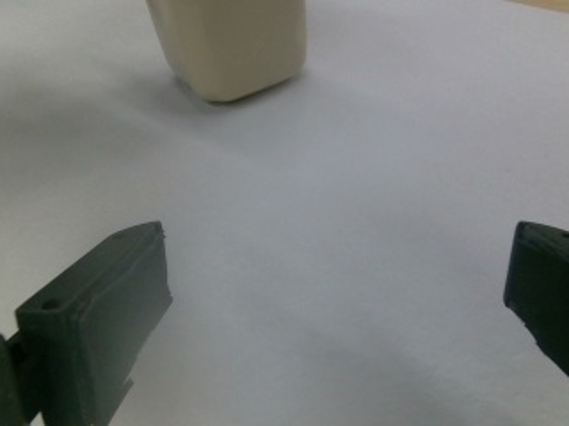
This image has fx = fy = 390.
1. Please determine how far apart the cup at pixel (228, 45) and point (438, 80) are. Tell me briefly.
Estimated: 13.6 cm.
2. Need depth of point (288, 297) from the camera. Tell me briefly.
Approximately 15.3 cm.
3. how far behind point (543, 398), depth-wise, is the cup at pixel (228, 45)? Tell me briefly.
Just about 9.6 cm.
